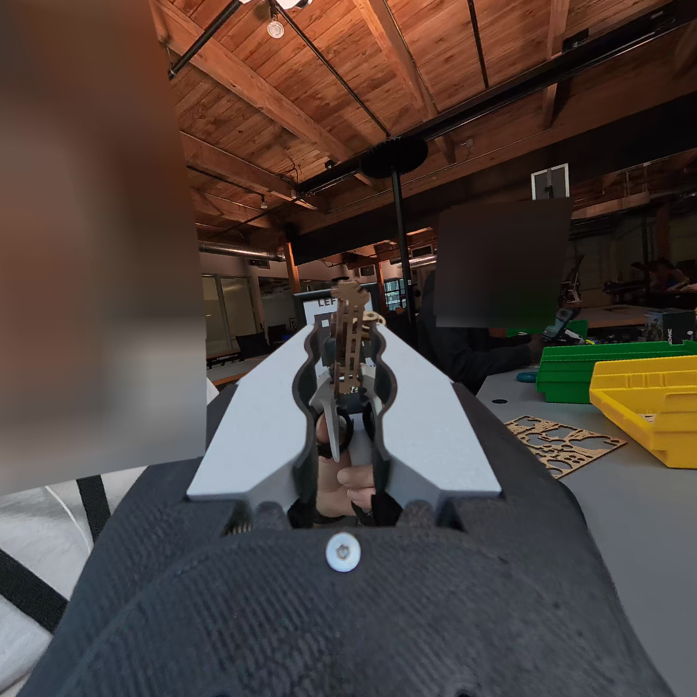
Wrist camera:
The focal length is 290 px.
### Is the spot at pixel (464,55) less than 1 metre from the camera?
No

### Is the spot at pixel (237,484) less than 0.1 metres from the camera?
Yes

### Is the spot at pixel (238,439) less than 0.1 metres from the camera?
Yes

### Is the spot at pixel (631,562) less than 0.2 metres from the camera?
No

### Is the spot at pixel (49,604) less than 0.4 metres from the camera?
Yes

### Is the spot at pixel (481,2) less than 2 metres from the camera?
No

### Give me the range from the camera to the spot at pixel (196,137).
I'd estimate 3.529 metres.

